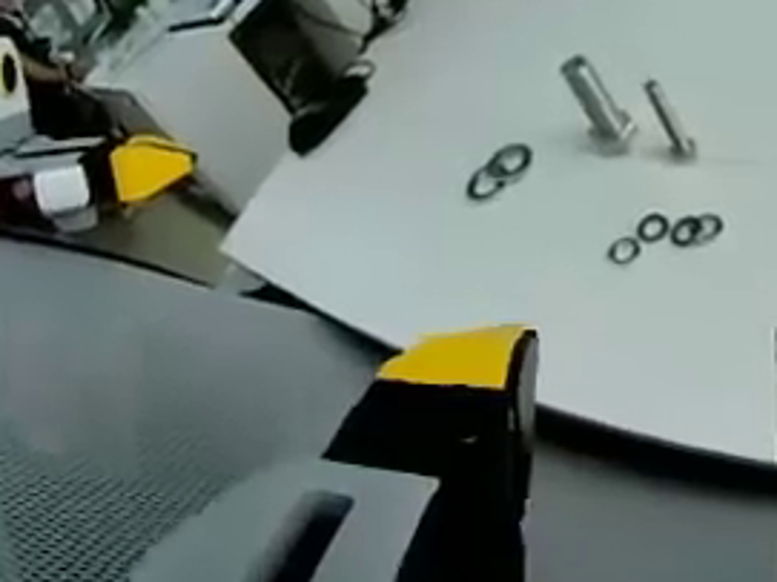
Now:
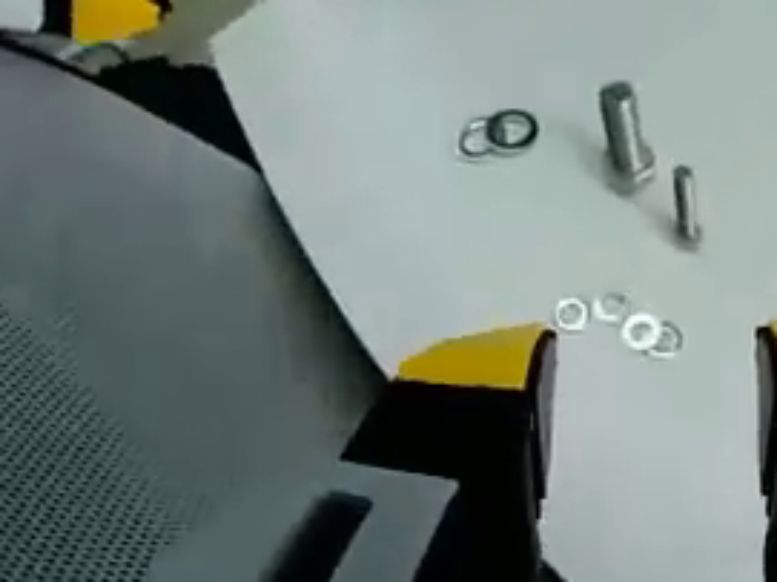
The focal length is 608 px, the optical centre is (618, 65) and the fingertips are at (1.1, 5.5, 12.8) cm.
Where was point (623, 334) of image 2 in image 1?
[669, 240]
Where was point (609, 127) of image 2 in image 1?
[582, 100]
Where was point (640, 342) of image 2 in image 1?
[685, 240]
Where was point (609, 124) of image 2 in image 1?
[581, 97]
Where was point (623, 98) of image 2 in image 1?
[580, 66]
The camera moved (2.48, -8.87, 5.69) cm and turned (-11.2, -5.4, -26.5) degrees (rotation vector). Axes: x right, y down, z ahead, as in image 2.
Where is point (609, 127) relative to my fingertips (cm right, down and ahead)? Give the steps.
In image 1: (582, 100)
Lens distortion: small
Corrected for the turn = (582, 100) rotated by (11.2, 5.4, 26.5) degrees = (653, -22)
Parallax in y = -22 - 127 = -149 px
Pixels from centre = -22 - 65 = -87 px
Depth = (focal length · move down - pixels from centre · move ahead) / parallax = (608 · (-8.87) - (-87) · 5.69) / (-149) = (-5392.96 - (-495.03)) / (-149) = -4897.93 / (-149) = 32.9 cm
Right of the camera = (x - centre x) · depth / focal length = (609 - 618) · 32.9 / 608 = -0.5 cm
Down from the camera = (y - centre y) · depth / focal length = (127 - 65) · 32.9 / 608 = 3.4 cm
From the fingertips = (right, down, depth) - fingertips = (-0.5, 3.4, 32.9) - (1.1, 5.5, 12.8) = (-1.6, -2.1, 20.1) cm
If I closed now, would that point be between the fingertips? no
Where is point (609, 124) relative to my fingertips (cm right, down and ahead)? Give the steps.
In image 1: (581, 97)
Lens distortion: small
Corrected for the turn = (581, 97) rotated by (11.2, 5.4, 26.5) degrees = (653, -25)
Parallax in y = -25 - 124 = -149 px
Pixels from centre = -25 - 65 = -90 px
Depth = (focal length · move down - pixels from centre · move ahead) / parallax = (608 · (-8.87) - (-90) · 5.69) / (-149) = (-5392.96 - (-512.1)) / (-149) = -4880.86 / (-149) = 32.8 cm
Right of the camera = (x - centre x) · depth / focal length = (609 - 618) · 32.8 / 608 = -0.5 cm
Down from the camera = (y - centre y) · depth / focal length = (124 - 65) · 32.8 / 608 = 3.2 cm
From the fingertips = (right, down, depth) - fingertips = (-0.5, 3.2, 32.8) - (1.1, 5.5, 12.8) = (-1.6, -2.3, 20.0) cm
If I closed now, would that point be between the fingertips? no
